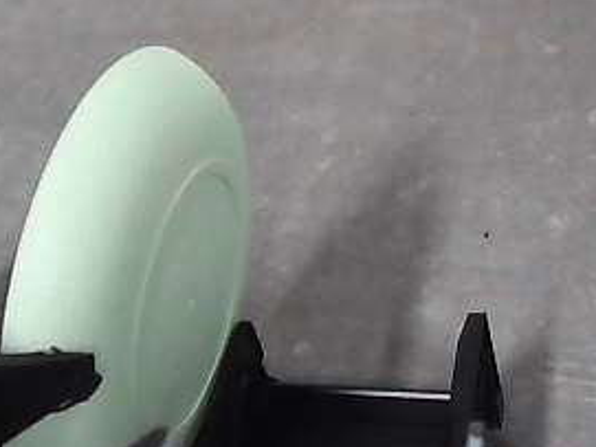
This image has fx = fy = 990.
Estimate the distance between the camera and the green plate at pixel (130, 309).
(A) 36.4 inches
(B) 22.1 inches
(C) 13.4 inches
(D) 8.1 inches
C
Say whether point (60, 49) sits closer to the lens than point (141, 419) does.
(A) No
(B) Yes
A
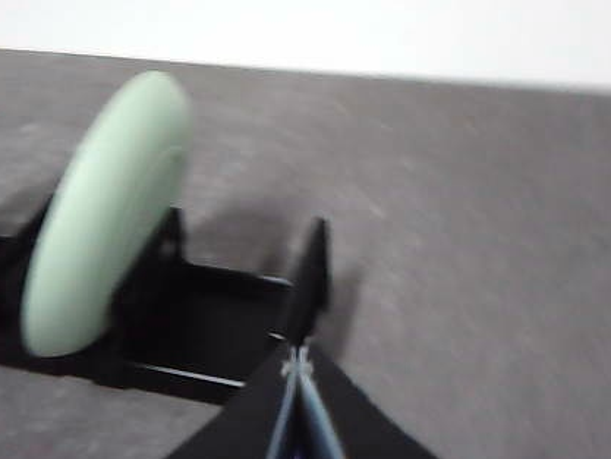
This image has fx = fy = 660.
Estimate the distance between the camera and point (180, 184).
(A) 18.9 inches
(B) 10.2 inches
A
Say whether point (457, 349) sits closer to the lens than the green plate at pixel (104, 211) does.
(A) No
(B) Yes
A
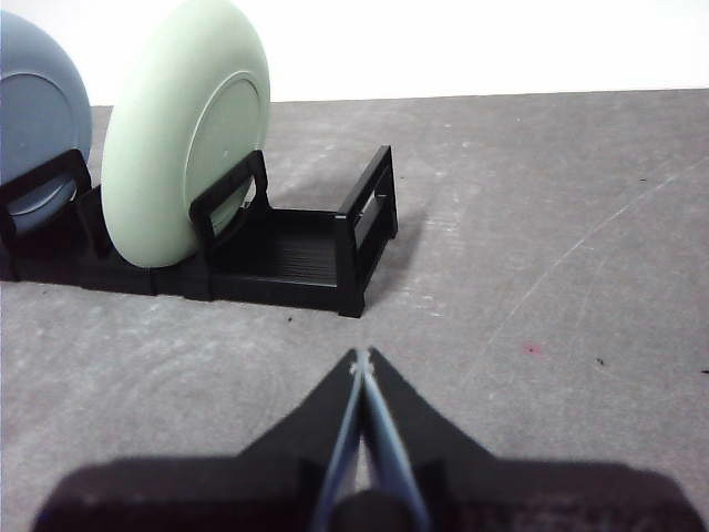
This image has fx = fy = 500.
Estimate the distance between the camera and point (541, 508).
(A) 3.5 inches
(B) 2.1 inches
B
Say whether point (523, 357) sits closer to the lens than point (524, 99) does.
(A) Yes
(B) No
A
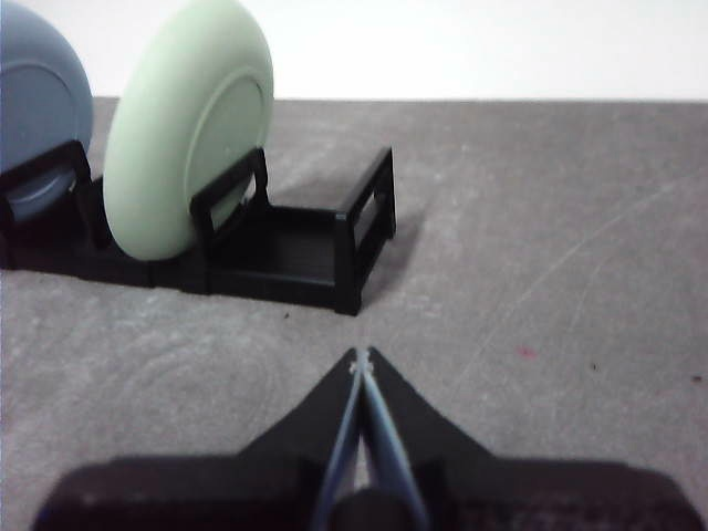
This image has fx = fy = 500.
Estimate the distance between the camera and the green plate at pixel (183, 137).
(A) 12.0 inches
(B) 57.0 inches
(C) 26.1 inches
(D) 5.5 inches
A
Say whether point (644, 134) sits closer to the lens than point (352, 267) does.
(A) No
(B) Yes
A
